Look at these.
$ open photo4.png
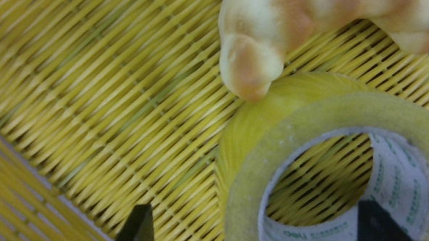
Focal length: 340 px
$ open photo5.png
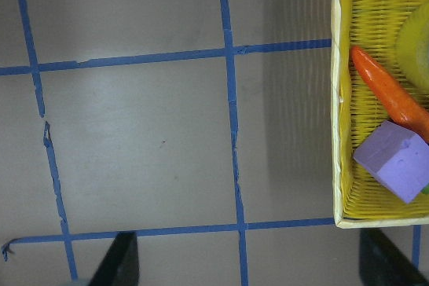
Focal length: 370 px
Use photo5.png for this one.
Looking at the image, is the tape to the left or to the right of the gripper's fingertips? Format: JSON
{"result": "right"}
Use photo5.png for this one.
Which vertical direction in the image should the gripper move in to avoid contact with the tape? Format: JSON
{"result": "down"}
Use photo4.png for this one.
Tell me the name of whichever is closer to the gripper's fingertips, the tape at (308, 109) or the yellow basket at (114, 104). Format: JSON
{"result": "tape"}
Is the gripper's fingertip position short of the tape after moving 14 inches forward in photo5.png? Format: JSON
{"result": false}
